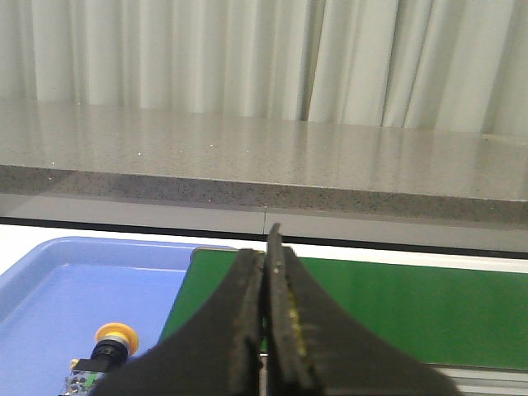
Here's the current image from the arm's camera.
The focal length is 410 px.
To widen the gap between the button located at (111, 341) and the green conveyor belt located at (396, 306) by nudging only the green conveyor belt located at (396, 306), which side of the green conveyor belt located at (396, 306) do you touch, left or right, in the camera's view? Left.
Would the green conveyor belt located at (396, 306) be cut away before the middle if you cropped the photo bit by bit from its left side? No.
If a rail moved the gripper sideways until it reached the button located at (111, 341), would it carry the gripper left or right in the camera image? Left.
